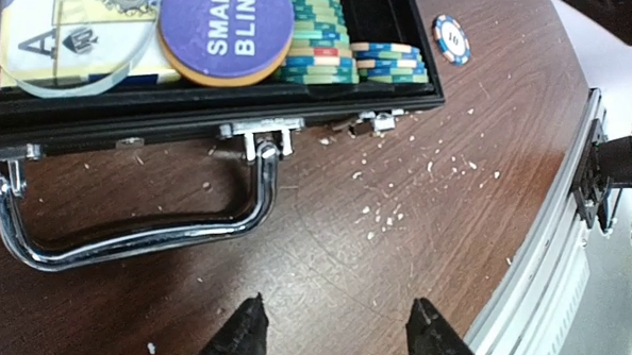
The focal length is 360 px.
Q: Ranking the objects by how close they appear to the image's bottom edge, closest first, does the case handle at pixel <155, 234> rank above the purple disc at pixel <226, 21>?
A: yes
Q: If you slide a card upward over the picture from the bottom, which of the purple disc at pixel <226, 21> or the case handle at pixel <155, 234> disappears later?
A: the purple disc
